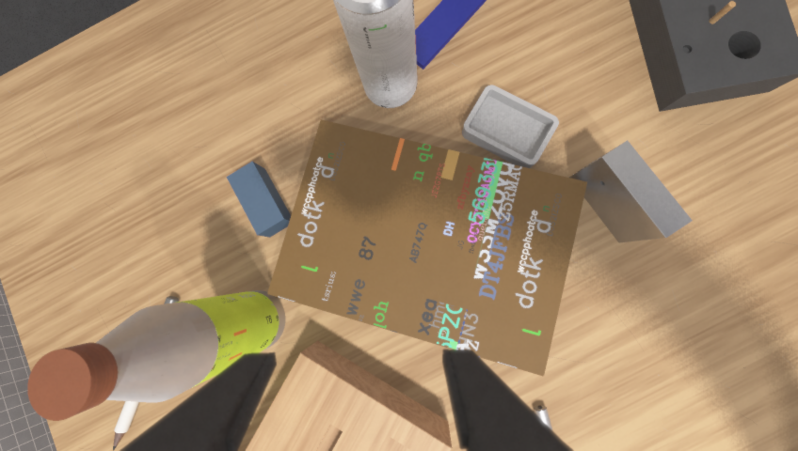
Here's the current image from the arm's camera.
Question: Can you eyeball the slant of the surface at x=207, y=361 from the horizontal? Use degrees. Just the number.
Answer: 90

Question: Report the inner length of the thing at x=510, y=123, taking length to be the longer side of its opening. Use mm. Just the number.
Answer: 65

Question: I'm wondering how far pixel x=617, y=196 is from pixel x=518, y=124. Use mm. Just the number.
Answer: 108

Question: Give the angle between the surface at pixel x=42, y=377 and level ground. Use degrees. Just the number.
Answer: 0

